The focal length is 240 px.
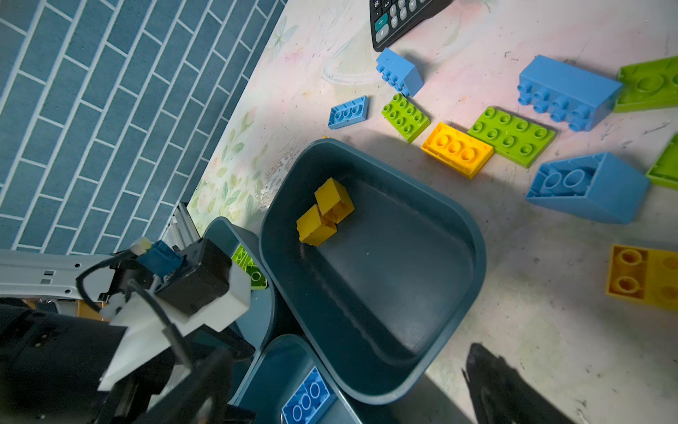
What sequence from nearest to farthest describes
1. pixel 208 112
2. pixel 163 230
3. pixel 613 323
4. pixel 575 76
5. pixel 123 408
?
1. pixel 123 408
2. pixel 613 323
3. pixel 575 76
4. pixel 208 112
5. pixel 163 230

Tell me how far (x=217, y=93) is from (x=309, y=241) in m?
0.581

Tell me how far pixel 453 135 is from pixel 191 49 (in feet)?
2.211

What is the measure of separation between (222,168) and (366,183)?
0.444m

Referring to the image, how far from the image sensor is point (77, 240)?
60.3 centimetres

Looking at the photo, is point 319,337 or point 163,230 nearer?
point 319,337

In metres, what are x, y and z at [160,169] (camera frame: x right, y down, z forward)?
(-0.499, -0.133, 0.649)

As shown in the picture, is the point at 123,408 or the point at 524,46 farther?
the point at 524,46

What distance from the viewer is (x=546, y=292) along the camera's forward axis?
7.20 inches

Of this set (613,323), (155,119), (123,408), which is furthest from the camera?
(155,119)

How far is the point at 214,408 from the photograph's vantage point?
83mm

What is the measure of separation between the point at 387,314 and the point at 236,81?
0.718 meters

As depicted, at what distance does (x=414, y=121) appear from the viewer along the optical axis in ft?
0.911

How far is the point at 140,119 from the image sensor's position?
58.3 centimetres

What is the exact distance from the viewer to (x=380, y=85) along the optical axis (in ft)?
1.138

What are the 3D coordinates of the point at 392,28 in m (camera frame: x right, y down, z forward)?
(0.069, -0.254, 0.335)

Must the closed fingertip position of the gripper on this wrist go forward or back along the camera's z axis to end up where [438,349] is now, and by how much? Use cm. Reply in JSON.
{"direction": "forward", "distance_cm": 6.1}

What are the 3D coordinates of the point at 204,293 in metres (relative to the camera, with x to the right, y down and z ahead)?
(-0.088, 0.042, 0.151)

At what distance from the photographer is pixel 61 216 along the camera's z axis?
0.567 m

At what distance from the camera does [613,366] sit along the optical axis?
0.506 ft

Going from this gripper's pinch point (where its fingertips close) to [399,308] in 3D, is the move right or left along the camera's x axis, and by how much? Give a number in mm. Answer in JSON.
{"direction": "right", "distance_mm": 58}

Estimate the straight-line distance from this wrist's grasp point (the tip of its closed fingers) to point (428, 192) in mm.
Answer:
138

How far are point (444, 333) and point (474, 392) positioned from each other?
71 mm

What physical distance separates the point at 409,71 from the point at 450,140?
0.096 metres

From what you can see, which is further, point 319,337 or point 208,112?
point 208,112

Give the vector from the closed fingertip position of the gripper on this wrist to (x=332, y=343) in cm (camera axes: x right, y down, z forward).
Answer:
(-1.0, 5.5, 12.7)

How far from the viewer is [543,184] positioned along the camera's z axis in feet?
0.630
